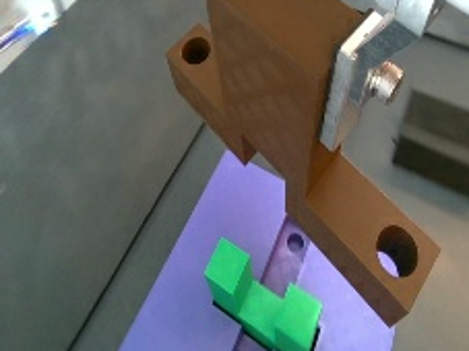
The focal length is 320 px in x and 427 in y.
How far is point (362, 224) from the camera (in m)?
0.170
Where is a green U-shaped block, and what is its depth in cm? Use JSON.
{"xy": [288, 325], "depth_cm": 26.1}
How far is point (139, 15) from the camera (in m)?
0.452
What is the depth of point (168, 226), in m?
0.431
